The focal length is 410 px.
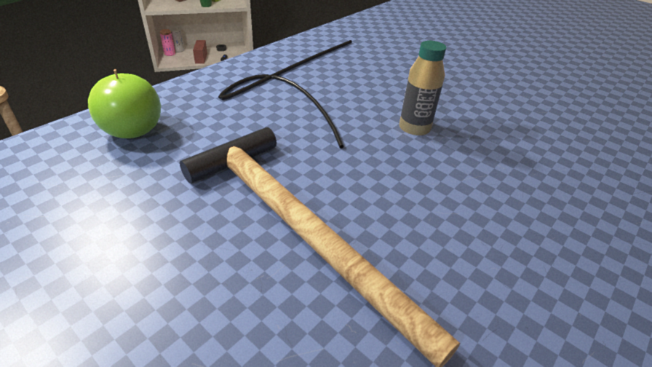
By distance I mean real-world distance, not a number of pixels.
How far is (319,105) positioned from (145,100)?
0.735 ft

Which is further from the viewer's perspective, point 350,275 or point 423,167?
point 423,167

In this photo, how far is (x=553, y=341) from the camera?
1.079ft

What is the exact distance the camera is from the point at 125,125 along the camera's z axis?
0.47 metres

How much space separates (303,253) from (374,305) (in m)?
0.09

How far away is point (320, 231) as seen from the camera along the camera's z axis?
0.37m

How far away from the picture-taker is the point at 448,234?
1.350 feet

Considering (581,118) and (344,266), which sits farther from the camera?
(581,118)

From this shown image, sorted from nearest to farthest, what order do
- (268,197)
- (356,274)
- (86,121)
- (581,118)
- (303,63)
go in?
1. (356,274)
2. (268,197)
3. (86,121)
4. (581,118)
5. (303,63)

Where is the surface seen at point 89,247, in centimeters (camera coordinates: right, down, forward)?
(-21.6, 5.8, 37.6)

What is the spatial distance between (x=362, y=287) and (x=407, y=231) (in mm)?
98

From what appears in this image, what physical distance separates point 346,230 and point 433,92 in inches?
8.45

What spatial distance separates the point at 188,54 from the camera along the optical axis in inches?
93.14

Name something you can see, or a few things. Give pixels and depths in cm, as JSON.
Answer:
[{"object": "bottle", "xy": [423, 89], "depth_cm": 49.9}, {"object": "hammer", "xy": [324, 241], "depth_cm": 36.5}]

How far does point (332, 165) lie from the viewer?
485 millimetres

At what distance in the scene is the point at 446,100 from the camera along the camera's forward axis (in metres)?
0.62

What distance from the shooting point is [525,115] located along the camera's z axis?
59.7cm

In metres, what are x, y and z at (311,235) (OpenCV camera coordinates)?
(-0.014, 0.047, 0.373)
